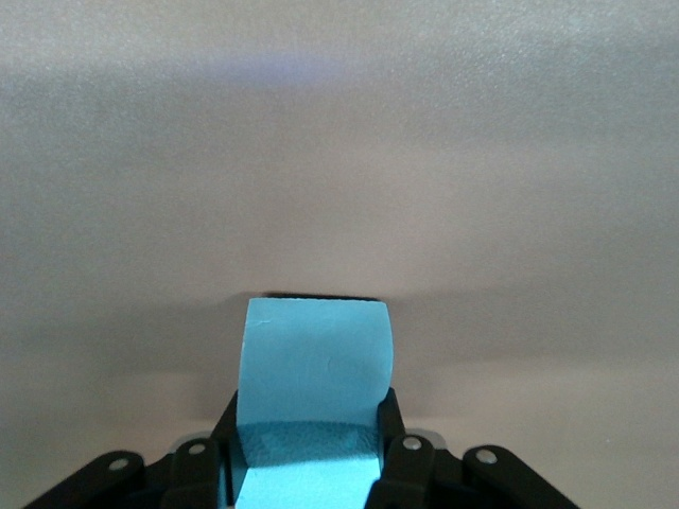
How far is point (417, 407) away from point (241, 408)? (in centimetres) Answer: Roughly 10.9 cm.
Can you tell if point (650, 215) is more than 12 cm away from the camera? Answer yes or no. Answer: yes
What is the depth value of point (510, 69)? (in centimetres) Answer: Close to 14.5 cm.
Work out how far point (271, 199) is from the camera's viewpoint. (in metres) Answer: About 0.164 m.
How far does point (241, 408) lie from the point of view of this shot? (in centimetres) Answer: 13.4 cm.
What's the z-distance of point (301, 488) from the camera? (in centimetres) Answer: It's roughly 13.8 cm from the lens.
